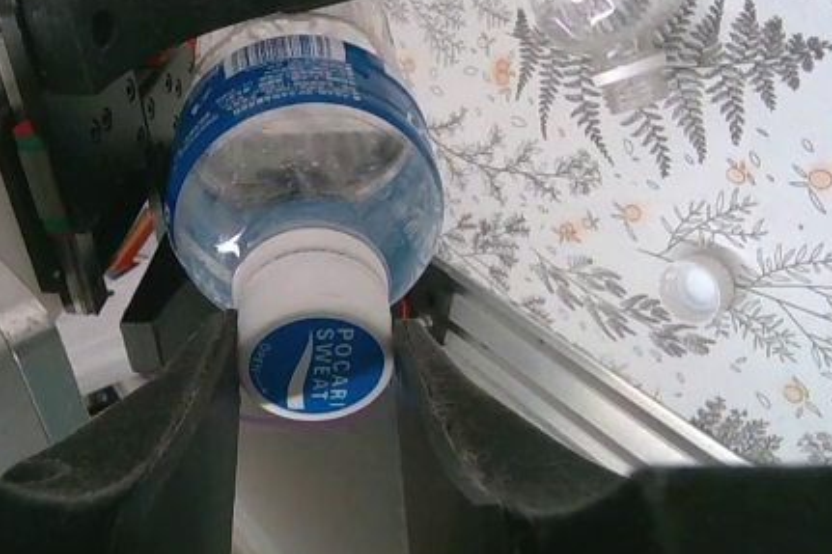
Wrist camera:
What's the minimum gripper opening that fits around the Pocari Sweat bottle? 2.4 inches
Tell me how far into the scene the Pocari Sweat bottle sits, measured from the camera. 6.1 inches
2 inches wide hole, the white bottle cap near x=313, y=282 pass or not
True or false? true
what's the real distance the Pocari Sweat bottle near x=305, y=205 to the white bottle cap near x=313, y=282 0.9 inches
